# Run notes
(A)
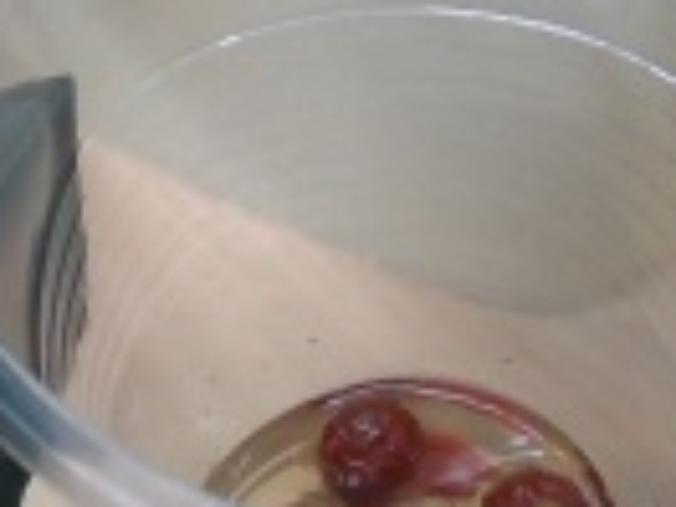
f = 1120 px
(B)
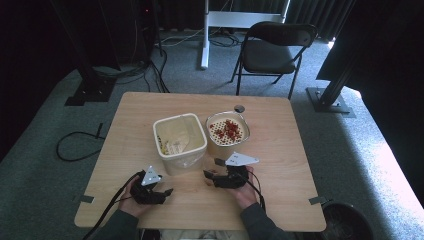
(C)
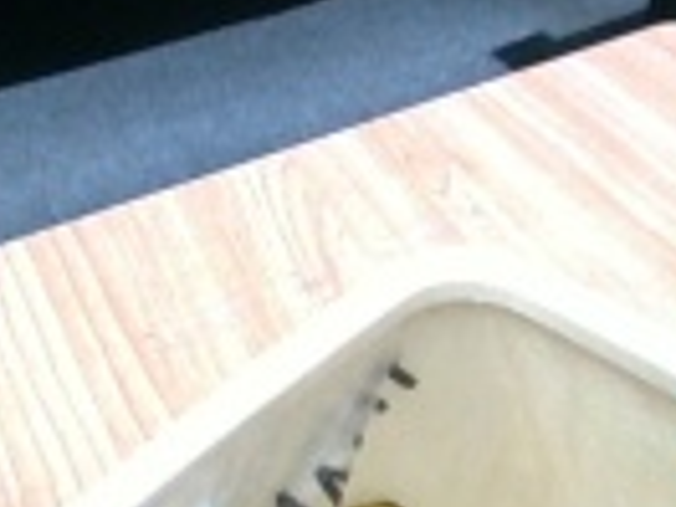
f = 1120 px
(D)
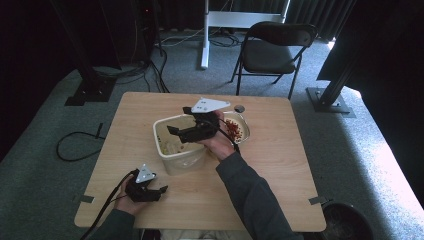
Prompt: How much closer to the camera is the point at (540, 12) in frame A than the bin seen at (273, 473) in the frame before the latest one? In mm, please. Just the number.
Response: 123

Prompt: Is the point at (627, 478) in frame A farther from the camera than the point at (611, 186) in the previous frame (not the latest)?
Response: no

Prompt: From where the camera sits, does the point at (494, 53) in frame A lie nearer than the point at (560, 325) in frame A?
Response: yes

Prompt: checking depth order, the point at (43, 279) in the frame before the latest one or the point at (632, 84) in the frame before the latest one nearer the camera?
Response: point at (43, 279) in the frame before the latest one

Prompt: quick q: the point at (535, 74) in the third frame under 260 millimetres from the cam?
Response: no

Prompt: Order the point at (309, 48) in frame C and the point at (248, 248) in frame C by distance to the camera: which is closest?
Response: point at (248, 248) in frame C

